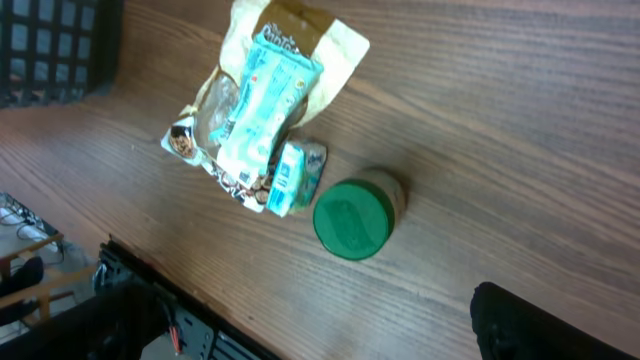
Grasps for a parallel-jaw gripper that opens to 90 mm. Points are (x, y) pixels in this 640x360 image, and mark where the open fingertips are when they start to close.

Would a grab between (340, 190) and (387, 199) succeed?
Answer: No

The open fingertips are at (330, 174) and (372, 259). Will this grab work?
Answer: Yes

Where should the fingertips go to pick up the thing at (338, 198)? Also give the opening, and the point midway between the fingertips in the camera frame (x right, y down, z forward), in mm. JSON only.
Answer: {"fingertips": [[327, 177], [393, 250]], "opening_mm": 86, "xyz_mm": [38, 31, 290]}

